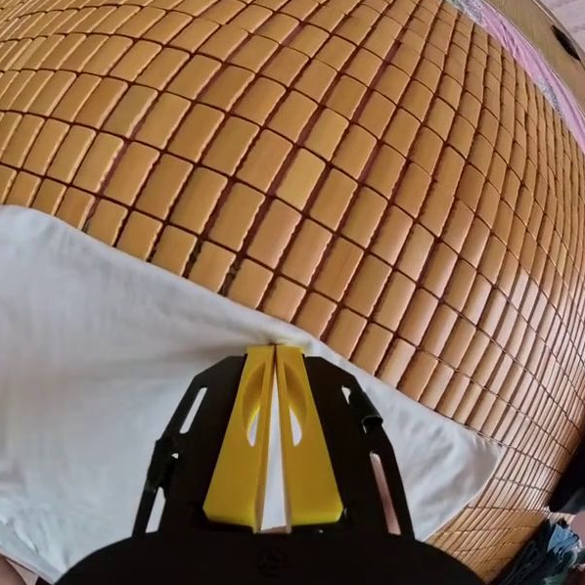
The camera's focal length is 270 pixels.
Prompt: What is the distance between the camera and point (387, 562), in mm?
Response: In this image, the depth of point (387, 562) is roughly 34 mm.

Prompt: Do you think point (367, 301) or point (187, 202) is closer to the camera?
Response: For point (367, 301) versus point (187, 202), closer to the camera is point (187, 202).

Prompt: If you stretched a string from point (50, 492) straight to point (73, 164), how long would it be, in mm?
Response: From point (50, 492) to point (73, 164) it is 251 mm.

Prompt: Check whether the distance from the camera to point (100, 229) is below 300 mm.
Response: yes

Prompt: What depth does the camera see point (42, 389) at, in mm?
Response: Point (42, 389) has a depth from the camera of 130 mm.

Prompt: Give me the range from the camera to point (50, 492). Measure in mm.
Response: The camera sees point (50, 492) at a depth of 124 mm.

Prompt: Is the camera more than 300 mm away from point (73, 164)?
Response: no

